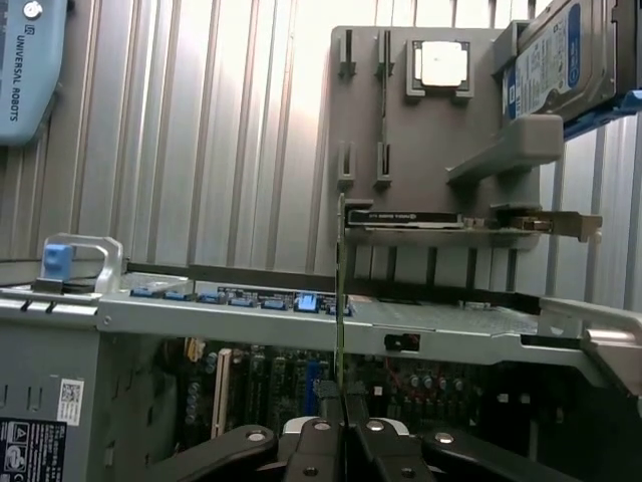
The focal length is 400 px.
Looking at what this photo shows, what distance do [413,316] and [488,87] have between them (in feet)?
0.848

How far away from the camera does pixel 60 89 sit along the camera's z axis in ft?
1.256

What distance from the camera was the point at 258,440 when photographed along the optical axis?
0.088 m

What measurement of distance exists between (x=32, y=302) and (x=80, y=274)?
41mm

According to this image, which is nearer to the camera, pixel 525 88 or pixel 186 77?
pixel 525 88

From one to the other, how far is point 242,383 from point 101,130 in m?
0.284

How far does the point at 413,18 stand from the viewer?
0.398 m

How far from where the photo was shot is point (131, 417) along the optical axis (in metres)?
0.279

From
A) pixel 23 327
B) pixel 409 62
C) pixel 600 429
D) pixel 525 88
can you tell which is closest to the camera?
pixel 23 327

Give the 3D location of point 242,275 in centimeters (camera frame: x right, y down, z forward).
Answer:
(-7.4, 2.8, 37.6)

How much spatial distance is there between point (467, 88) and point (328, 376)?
304mm

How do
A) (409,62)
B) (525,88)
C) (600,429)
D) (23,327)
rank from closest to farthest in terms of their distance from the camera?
(23,327), (600,429), (525,88), (409,62)

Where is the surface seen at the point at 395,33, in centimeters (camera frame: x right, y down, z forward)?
(7.5, -21.0, 38.8)

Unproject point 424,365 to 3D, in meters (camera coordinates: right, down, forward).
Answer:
(0.098, 0.112, 0.371)

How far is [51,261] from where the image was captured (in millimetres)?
230

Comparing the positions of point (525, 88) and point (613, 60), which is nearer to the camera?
point (613, 60)

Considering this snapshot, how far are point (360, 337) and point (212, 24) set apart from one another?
0.351 metres

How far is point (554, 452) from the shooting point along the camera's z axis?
33.5 centimetres

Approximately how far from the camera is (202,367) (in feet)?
1.214

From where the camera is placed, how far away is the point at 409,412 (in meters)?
0.368

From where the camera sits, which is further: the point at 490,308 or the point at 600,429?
the point at 490,308

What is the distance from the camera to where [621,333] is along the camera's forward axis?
23.2 cm

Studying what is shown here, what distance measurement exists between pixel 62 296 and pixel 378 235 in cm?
26.5
